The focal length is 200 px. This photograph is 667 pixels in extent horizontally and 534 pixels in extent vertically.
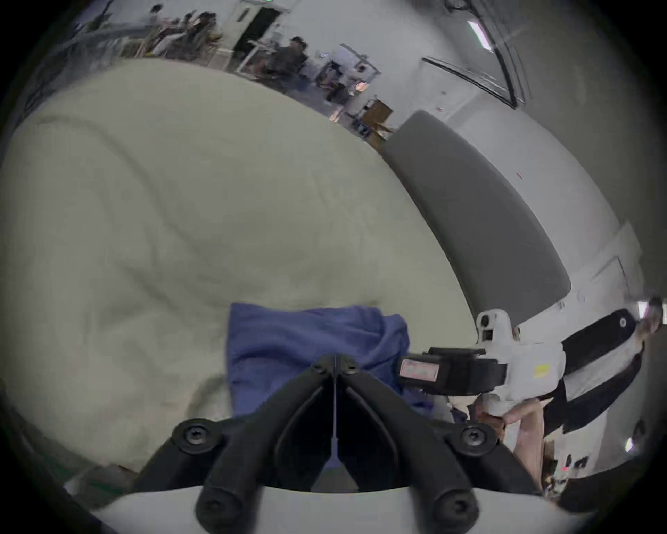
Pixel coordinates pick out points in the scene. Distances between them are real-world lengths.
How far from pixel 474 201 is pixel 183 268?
1112mm

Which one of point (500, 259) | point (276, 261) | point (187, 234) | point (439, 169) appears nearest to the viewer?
point (187, 234)

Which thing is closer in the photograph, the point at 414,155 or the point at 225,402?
the point at 225,402

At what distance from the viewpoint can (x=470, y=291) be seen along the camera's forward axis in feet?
2.555

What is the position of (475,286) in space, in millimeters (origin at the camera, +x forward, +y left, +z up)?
(764, -654, -88)

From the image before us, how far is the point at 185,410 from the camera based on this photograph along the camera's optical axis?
0.113 meters

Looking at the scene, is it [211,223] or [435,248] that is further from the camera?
[435,248]

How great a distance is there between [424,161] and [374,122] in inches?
170.77

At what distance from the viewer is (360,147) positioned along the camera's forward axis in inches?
41.28

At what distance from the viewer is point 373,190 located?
711mm

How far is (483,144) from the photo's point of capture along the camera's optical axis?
475.7 cm

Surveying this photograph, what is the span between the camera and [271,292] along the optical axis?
240 millimetres

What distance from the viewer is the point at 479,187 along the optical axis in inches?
30.22

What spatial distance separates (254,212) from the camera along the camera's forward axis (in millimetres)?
290

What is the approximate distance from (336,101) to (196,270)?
7.945m

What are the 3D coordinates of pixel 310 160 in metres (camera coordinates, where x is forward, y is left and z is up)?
(0.518, 0.068, 0.309)

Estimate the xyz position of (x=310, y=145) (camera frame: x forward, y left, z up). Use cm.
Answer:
(58.5, 8.1, 41.1)

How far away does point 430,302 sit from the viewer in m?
0.518

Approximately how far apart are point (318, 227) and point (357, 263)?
10.4 cm

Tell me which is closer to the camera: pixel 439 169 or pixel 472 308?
pixel 472 308

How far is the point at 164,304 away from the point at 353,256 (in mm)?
325

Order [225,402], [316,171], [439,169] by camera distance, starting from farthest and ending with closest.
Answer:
[439,169], [316,171], [225,402]

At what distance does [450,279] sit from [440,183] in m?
0.570
